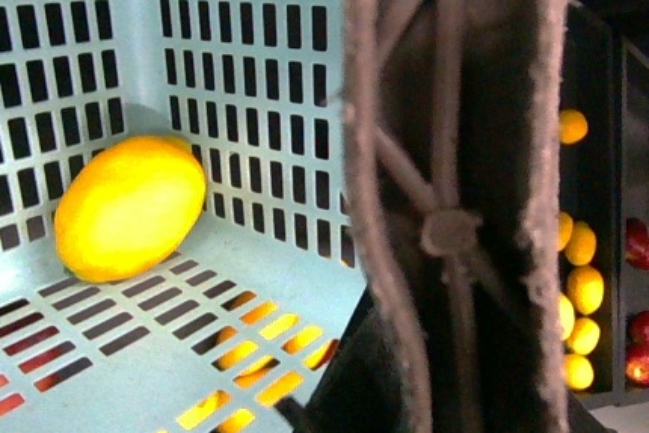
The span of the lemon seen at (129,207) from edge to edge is 83 millimetres.
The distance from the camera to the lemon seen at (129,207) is 294 millimetres.
